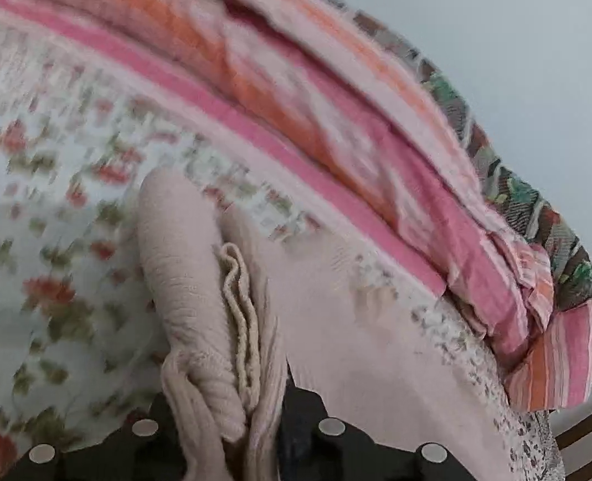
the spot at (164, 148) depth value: 28.0 cm
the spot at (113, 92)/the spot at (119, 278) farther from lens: the spot at (113, 92)
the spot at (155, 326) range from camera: 15.0 cm
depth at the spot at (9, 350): 9.0 cm
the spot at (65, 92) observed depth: 23.1 cm
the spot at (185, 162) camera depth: 28.9 cm
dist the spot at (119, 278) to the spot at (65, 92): 20.7 cm
